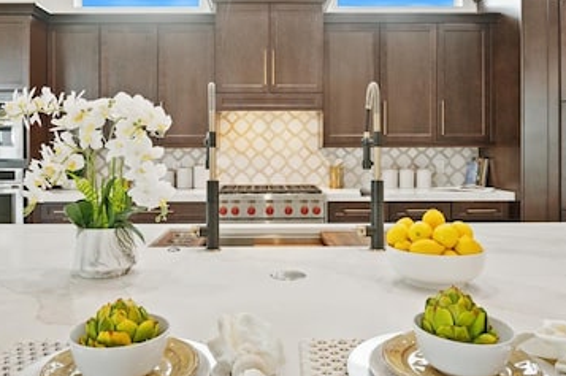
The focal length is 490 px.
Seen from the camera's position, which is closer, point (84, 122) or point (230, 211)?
point (84, 122)

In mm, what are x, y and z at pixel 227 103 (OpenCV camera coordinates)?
(-443, -669, 3827)

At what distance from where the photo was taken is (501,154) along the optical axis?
3.96 metres

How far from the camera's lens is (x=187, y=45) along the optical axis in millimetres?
3861

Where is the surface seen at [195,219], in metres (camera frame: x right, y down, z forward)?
(-0.65, 0.23, 3.61)

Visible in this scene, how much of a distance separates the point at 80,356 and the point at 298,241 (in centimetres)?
158

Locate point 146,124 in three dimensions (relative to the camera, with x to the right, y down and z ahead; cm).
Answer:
(-35, -16, 123)

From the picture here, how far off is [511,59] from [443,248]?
10.2ft

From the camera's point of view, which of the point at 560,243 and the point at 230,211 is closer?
the point at 560,243

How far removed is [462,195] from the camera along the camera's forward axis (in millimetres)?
3751

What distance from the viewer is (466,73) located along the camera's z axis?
402cm

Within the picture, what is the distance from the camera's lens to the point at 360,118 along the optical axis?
400 centimetres

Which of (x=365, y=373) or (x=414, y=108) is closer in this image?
(x=365, y=373)

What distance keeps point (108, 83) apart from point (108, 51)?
0.26 m

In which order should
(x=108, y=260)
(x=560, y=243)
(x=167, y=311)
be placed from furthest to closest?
(x=560, y=243)
(x=108, y=260)
(x=167, y=311)

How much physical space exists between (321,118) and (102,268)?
9.95ft

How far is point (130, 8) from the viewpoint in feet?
13.4

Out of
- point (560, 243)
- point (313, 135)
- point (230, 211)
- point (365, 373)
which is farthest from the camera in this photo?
point (313, 135)

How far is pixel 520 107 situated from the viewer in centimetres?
361

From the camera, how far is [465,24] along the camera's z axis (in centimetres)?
396

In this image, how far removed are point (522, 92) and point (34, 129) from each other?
3610 mm

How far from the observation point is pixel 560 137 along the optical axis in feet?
11.1

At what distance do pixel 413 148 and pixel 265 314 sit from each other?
3478mm
